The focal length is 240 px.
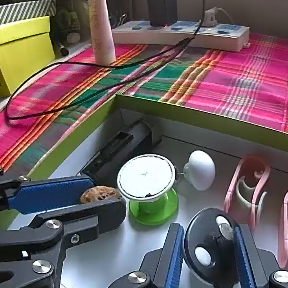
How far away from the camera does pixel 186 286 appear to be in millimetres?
114

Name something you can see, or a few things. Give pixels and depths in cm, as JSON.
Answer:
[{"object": "black disc", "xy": [210, 252], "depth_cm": 10.6}]

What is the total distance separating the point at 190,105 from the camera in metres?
0.236

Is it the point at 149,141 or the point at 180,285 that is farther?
the point at 149,141

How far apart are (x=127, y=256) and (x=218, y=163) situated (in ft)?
0.305

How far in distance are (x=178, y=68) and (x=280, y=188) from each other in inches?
8.39

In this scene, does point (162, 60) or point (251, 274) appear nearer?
point (251, 274)

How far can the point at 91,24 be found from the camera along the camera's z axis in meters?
0.332

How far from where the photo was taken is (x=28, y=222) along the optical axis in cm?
15.7

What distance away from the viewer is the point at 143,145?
0.600 ft

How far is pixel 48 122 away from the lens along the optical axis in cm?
27.4

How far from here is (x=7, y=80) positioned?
1.219ft

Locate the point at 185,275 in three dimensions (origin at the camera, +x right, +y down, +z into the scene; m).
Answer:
(0.020, 0.073, 0.119)

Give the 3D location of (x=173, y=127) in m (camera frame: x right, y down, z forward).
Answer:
(0.024, -0.013, 0.192)

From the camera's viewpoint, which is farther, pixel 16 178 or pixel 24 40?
pixel 24 40

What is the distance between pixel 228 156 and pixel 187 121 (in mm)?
41

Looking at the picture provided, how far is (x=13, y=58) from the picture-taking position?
0.374 meters

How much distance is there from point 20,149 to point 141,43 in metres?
0.282
